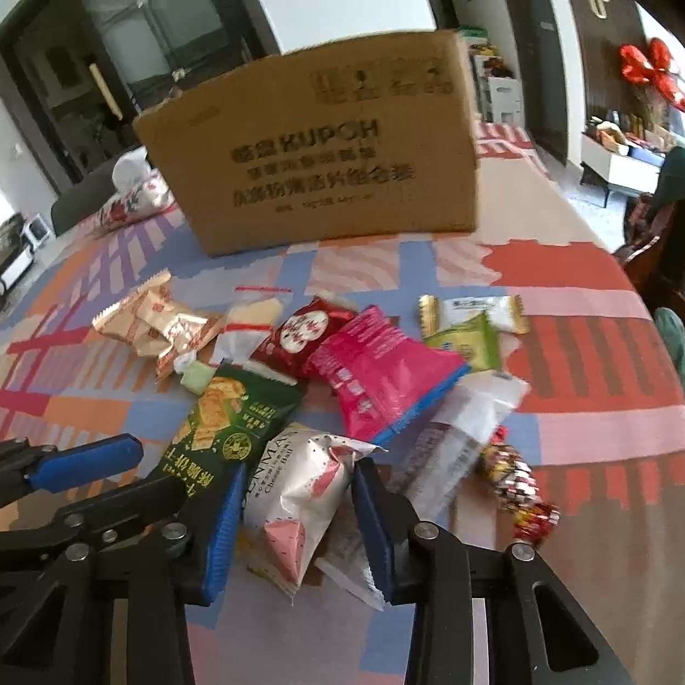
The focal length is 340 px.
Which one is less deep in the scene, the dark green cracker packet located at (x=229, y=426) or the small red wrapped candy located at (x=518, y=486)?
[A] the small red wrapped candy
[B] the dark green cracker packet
A
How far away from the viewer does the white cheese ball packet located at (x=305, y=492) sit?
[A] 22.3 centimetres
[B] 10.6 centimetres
B
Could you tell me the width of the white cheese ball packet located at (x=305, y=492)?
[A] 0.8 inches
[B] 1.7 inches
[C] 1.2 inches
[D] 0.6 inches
C
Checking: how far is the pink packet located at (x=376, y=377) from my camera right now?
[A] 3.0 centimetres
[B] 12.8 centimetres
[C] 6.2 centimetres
B
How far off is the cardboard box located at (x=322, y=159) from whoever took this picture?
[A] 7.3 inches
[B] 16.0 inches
A
